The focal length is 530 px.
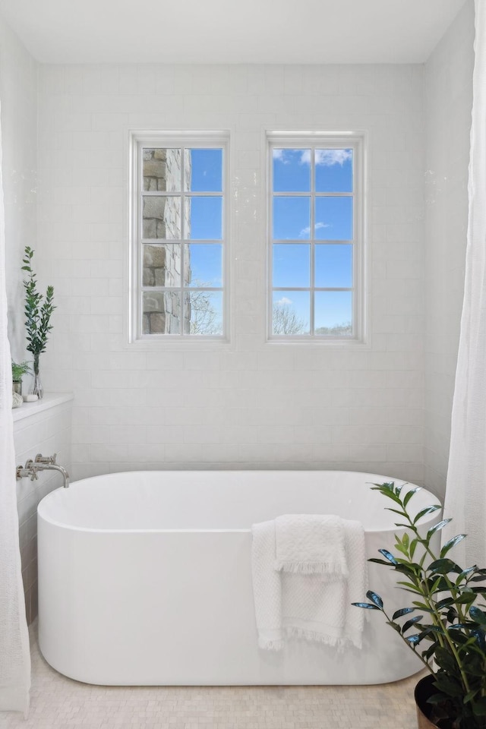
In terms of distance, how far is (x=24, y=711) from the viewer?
1.90 metres

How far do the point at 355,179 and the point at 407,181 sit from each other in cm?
31

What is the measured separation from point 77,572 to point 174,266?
1.86 m

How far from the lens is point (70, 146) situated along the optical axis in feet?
10.00

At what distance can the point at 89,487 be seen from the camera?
9.08ft

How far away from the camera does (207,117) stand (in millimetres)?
3043

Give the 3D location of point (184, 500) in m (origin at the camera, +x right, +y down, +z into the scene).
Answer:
(-0.32, 0.76, 2.94)

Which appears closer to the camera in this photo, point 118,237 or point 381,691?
point 381,691

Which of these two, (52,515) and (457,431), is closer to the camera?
(457,431)

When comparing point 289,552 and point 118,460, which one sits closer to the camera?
point 289,552

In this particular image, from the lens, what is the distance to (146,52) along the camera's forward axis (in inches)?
115

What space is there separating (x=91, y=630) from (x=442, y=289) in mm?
2334

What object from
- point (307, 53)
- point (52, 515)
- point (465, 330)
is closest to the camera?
point (465, 330)

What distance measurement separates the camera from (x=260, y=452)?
310cm

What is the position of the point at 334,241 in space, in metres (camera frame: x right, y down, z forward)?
(0.56, -0.75, 3.22)

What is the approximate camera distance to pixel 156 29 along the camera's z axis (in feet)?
8.91

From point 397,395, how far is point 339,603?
1.44 m

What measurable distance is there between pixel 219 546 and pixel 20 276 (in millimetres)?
1836

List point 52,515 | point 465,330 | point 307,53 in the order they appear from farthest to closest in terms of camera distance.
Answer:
point 307,53
point 52,515
point 465,330

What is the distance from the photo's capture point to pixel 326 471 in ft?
9.72

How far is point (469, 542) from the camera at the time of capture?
1878 millimetres

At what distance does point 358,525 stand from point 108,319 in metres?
1.85

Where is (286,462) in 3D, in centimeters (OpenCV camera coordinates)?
(26, 58, 311)
